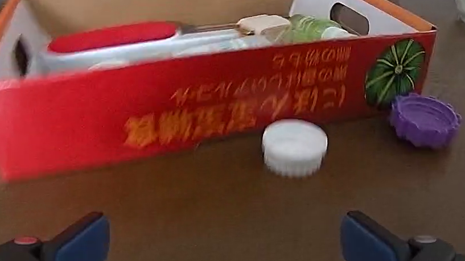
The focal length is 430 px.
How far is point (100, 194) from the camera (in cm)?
24.1
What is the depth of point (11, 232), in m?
0.209
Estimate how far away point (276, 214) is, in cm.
23.2
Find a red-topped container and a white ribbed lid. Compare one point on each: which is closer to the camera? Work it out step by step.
Red-topped container: pixel (114, 37), depth ≈ 37.7 cm
White ribbed lid: pixel (295, 146), depth ≈ 25.8 cm
Depths: 25.8 < 37.7
Closer to the camera: white ribbed lid
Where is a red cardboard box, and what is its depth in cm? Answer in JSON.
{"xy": [205, 108], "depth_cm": 26.3}
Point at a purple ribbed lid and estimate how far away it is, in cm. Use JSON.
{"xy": [426, 122], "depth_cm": 27.7}
